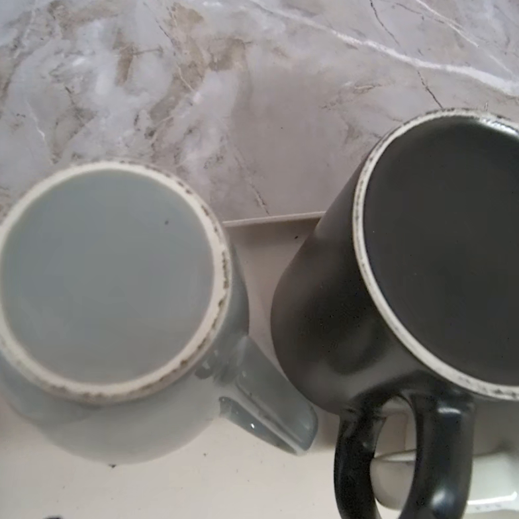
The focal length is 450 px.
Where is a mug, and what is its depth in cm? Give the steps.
Location: (119, 351)
Endpoints: (6, 399), (243, 280)
Apparent size = √((243 − 6)² + (399 − 280)²) = 265 px
Real size ≈ 5.5 cm
Distance from the camera = focal length × real size ÷ apparent size = 450 × 5.5 ÷ 265 = 9.3 cm
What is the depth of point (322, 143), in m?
0.239
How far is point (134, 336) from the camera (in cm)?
9.6
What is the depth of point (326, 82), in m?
0.251
